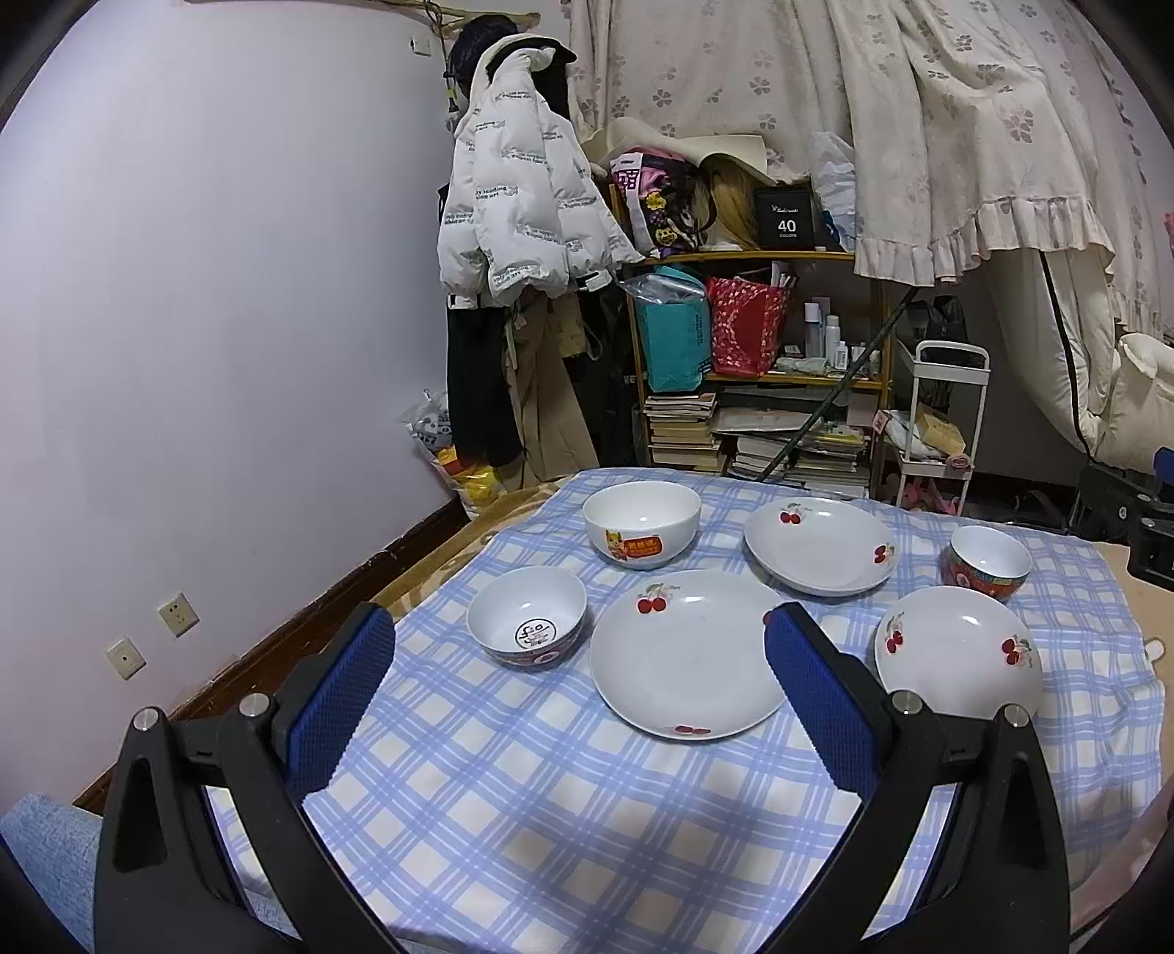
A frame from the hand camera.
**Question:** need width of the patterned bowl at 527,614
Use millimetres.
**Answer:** I'd estimate 113 millimetres.

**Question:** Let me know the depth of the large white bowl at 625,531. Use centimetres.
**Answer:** About 45.6 centimetres from the camera.

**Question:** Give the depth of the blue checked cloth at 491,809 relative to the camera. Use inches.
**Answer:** 10.3 inches or so.

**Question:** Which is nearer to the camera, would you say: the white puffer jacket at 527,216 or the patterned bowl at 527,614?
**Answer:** It's the patterned bowl.

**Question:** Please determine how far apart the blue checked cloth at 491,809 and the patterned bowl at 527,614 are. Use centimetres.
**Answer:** My estimate is 20.8 centimetres.

